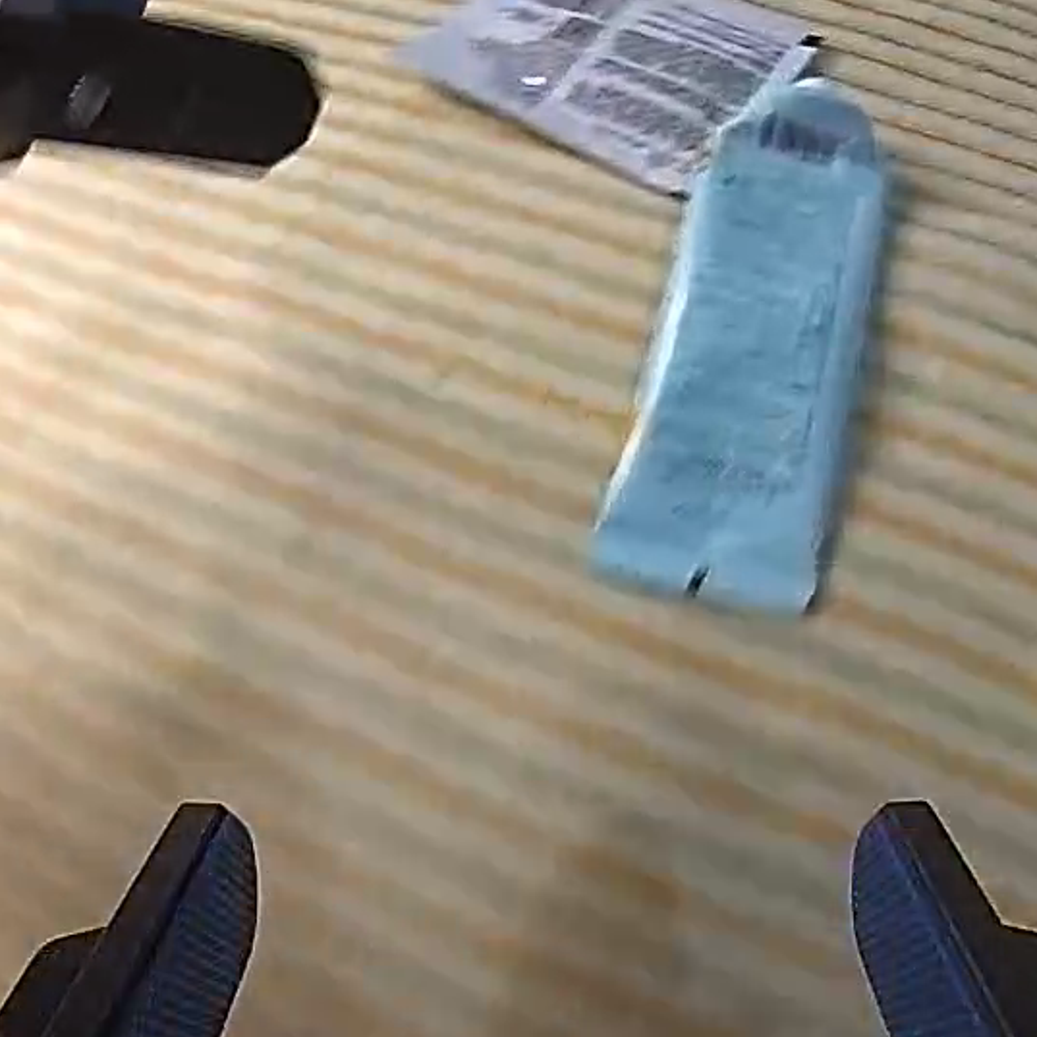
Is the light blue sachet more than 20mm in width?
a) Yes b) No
a
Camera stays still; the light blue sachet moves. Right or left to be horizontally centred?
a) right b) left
b
